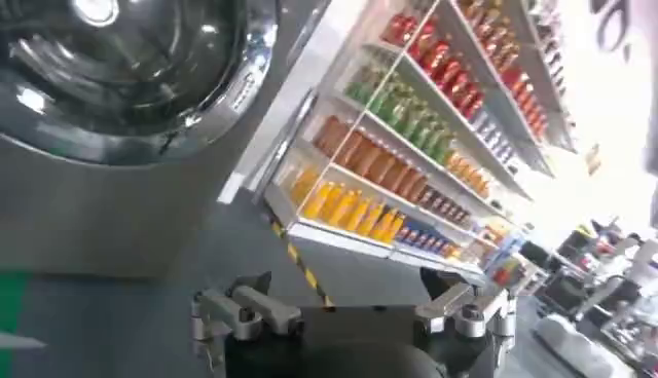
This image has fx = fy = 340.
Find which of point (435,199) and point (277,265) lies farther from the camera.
point (435,199)
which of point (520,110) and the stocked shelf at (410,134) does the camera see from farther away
point (520,110)
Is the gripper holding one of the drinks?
No, there is no drink between its fingers.
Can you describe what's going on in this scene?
The view is tilted, with a gripper's two metal-and-black fingers at the bottom edge and a grey floor beyond them. White shelves filled with colorful bottles and cans stand in the middle, and a grey appliance with a round, glassy door is at the upper left. The right side is very bright, with a blurry clutter of equipment in the background.
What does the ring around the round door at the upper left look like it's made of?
It looks like shiny metal or chrome-finished plastic.
